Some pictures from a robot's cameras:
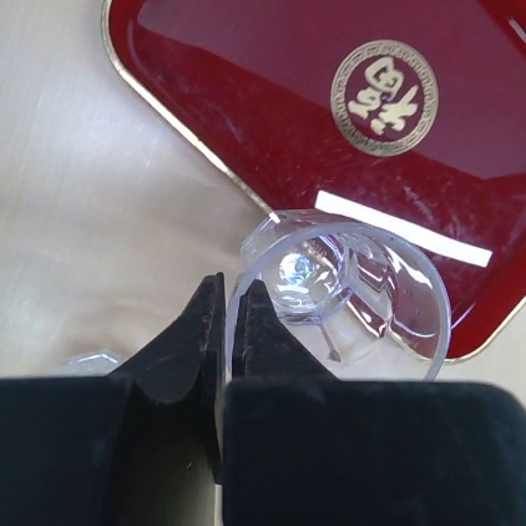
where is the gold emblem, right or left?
right
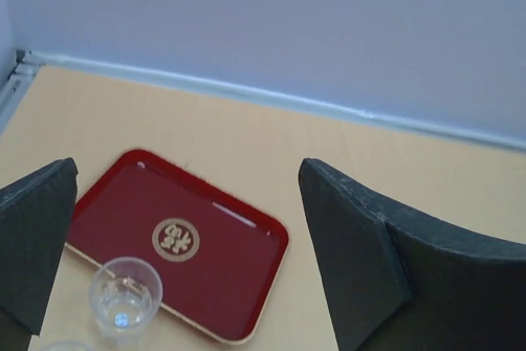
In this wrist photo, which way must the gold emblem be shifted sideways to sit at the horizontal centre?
right
